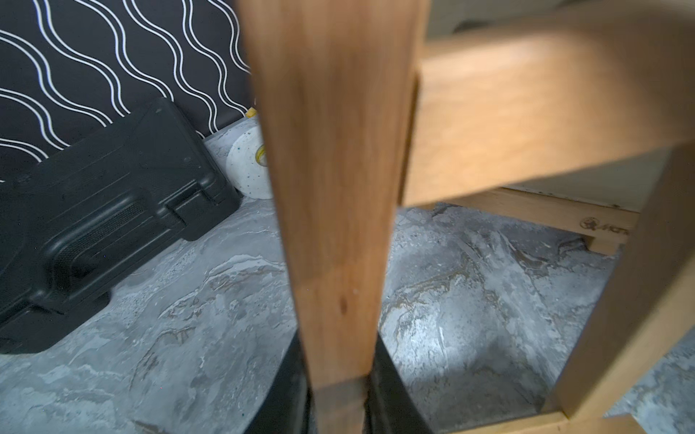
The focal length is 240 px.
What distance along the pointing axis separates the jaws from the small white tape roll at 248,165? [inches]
9.4 inches
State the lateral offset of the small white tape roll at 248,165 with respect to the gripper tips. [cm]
left 12.1 centimeters
